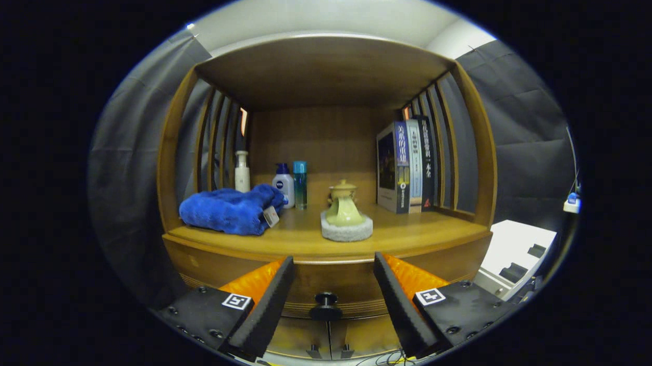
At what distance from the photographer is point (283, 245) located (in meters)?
0.205

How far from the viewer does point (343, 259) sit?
167mm

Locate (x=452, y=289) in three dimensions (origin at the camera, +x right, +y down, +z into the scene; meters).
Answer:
(0.069, 0.067, 0.054)

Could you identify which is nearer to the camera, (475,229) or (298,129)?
(475,229)

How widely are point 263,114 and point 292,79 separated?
23.5cm

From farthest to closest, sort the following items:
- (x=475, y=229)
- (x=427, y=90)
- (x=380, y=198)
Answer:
(x=380, y=198), (x=427, y=90), (x=475, y=229)

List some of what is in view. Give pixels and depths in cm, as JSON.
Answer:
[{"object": "drawer", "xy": [328, 284], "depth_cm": 16.0}, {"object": "glazed ceramic jar", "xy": [343, 206], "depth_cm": 24.3}, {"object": "fluffy blue cloth towel", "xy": [229, 210], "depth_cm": 22.5}]

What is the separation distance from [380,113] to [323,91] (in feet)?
0.751

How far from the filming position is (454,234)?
0.198m

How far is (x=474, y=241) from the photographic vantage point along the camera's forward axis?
170 millimetres

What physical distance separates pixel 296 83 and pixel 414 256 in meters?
0.487

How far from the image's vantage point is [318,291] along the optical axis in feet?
0.523

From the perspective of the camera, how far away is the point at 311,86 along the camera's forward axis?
39.0 centimetres

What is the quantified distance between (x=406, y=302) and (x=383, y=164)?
17.25 inches

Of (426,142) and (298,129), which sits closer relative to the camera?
(426,142)

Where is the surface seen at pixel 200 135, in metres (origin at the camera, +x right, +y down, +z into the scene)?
(-0.280, -0.124, 0.291)

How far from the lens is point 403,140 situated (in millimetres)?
356

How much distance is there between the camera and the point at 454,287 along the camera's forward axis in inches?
2.20
